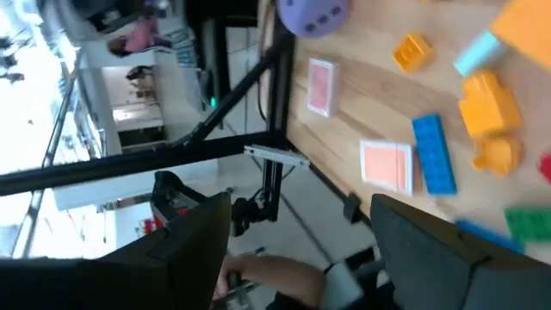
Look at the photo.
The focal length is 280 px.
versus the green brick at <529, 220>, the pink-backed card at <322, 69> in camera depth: farther
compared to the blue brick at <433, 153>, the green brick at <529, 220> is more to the right in this shot.
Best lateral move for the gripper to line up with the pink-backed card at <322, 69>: right.
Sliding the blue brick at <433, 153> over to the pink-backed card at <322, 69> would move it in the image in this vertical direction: up.
